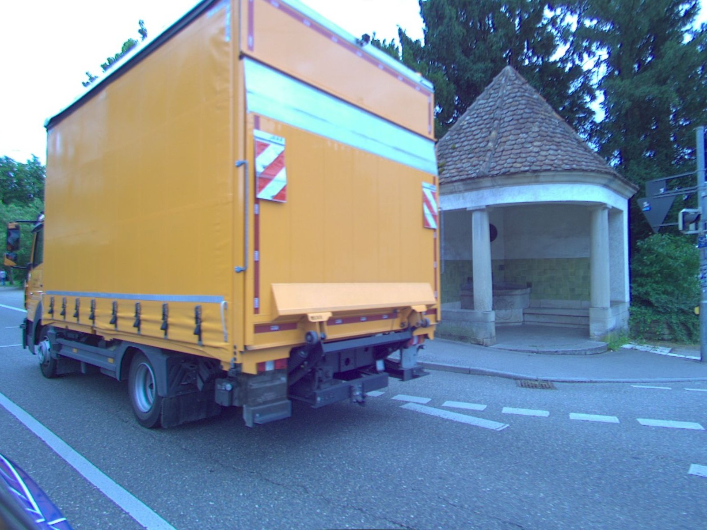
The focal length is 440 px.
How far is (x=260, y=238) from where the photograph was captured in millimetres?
2802

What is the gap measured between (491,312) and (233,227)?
2263 millimetres

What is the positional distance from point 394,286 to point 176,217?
1.89m

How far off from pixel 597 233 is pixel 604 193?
2.60ft

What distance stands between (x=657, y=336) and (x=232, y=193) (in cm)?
1037

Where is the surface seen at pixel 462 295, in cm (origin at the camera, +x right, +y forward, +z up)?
(90, 359, -24)

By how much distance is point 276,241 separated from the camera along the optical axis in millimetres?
2618

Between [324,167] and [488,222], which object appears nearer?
[324,167]

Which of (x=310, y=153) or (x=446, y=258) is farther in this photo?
(x=446, y=258)

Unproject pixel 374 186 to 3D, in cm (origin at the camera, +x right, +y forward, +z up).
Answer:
(14, 290, 51)

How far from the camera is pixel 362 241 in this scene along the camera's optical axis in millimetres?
2790

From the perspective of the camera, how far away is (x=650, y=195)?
34.8 feet

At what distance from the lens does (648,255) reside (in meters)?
10.2

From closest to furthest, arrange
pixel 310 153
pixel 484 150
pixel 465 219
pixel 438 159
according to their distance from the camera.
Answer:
pixel 310 153 → pixel 438 159 → pixel 465 219 → pixel 484 150

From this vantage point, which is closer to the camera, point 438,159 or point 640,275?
point 438,159

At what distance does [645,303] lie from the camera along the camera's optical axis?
10.4m

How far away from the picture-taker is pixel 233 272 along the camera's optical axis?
3.11 m

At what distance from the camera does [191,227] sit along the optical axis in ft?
11.4

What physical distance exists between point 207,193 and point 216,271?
576mm

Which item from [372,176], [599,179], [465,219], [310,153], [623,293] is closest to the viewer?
[310,153]

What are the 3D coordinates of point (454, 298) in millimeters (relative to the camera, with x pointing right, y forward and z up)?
(804, 3477, -260)

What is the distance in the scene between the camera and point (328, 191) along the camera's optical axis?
99.3 inches

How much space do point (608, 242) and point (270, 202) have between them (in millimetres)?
8140
